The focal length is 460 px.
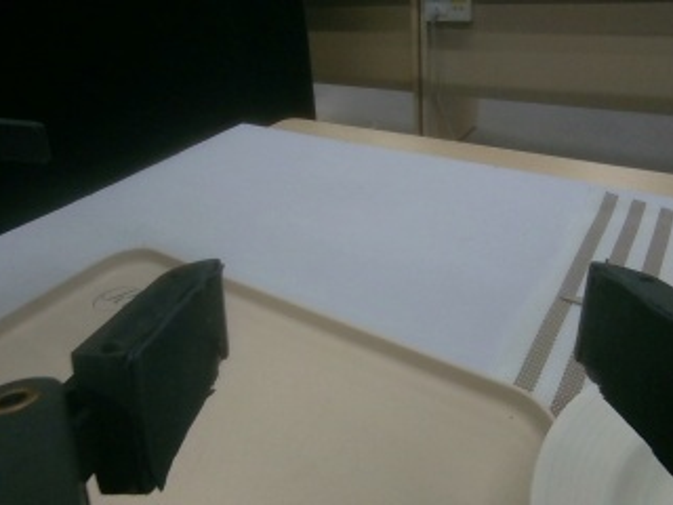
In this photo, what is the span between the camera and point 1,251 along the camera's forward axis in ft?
1.500

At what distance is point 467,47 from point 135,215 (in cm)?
121.7

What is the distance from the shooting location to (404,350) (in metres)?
0.275

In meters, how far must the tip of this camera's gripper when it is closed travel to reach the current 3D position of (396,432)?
0.155

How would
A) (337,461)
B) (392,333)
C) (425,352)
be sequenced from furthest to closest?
(392,333) → (425,352) → (337,461)

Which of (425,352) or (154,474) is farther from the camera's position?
(425,352)

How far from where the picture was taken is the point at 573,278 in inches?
12.70

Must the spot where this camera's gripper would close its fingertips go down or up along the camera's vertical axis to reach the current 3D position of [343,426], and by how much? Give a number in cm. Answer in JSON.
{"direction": "down", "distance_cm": 8.5}

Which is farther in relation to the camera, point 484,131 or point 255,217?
point 484,131

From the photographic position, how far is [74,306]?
1.208 ft

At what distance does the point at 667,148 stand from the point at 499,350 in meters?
1.787

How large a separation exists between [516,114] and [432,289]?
5.824 feet

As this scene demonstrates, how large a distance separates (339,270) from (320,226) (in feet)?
0.239

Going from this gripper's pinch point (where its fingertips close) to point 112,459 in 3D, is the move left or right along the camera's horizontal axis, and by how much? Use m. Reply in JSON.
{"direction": "left", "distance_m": 0.046}

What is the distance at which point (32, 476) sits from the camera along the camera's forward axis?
1.85 inches

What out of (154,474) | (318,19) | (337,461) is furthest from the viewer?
(318,19)

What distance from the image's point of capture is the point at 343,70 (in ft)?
5.882

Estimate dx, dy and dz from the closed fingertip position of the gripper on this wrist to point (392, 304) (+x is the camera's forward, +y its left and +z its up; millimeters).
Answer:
(215, -26, -28)

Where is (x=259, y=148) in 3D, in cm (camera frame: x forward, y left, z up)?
(59.8, 9.9, 13.5)

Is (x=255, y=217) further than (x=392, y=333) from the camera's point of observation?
Yes

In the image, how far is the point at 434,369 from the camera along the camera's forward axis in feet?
0.868

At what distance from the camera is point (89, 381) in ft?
0.204

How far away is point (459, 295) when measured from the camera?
326 mm

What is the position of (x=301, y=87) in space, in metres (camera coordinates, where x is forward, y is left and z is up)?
(1.158, 0.086, 0.417)

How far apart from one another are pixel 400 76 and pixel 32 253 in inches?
58.03

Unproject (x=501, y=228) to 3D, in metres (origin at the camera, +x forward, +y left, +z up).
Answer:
(0.388, -0.143, 0.021)

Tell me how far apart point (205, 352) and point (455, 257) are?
0.994 feet
